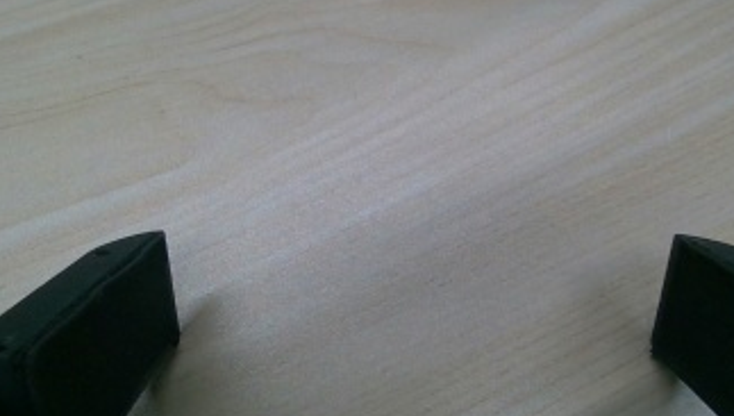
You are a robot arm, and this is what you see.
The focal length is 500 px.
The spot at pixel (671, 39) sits 13 centimetres from the camera.
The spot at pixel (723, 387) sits 7 centimetres from the camera.
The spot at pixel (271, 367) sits 10 centimetres from the camera.
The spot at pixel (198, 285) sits 10 centimetres from the camera.
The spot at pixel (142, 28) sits 14 centimetres from the camera.
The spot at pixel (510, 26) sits 14 centimetres from the camera.
